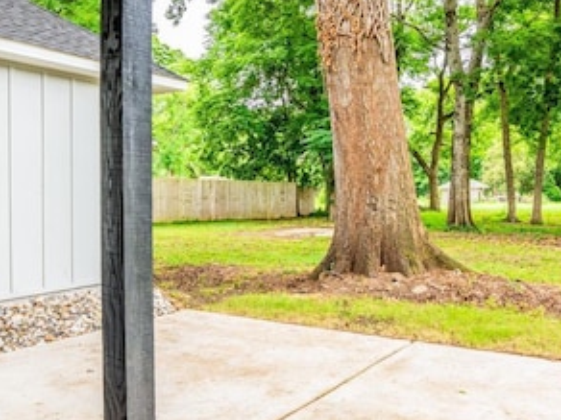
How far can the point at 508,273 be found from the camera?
670cm

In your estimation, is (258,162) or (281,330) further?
(258,162)

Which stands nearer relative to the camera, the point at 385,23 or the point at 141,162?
the point at 141,162

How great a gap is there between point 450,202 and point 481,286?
8463 mm

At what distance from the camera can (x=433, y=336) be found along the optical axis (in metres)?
3.92

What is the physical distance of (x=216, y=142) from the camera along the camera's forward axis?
65.9 ft

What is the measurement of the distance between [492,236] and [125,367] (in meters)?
10.8

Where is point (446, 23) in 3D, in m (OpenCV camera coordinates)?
(4.21, -4.69, 13.64)

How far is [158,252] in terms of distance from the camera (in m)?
9.45

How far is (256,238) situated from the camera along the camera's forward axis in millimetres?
11812

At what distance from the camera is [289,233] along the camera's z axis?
1317cm

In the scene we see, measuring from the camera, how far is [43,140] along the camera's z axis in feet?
18.1

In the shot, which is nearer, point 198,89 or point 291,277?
point 291,277

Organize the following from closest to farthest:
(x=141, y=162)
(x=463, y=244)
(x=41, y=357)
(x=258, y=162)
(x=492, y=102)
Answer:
(x=141, y=162), (x=41, y=357), (x=463, y=244), (x=492, y=102), (x=258, y=162)

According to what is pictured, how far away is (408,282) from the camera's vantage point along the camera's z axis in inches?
217

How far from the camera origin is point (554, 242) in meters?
10.2

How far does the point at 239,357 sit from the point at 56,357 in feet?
3.85

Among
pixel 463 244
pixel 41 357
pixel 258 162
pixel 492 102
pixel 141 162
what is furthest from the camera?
pixel 258 162

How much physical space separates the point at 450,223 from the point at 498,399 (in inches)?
428

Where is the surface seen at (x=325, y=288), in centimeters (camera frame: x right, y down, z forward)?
(47, 78, 560)

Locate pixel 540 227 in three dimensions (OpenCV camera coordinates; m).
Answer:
(6.61, 0.43, 13.64)

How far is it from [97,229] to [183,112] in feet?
73.6

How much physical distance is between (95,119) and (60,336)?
8.03ft
